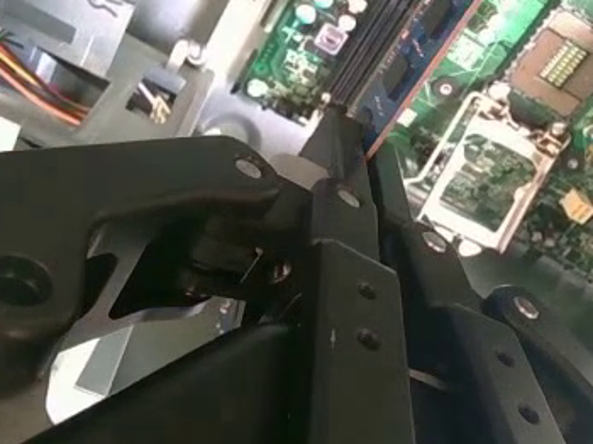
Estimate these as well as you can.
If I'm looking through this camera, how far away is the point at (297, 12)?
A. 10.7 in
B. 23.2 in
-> A
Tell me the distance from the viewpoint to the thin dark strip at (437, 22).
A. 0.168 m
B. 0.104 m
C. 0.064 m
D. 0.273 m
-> D
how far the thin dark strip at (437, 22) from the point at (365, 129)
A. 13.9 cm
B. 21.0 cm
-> A
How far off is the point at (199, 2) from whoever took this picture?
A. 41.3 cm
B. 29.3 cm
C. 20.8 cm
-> B
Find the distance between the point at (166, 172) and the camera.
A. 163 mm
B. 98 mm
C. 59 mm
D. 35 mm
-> B
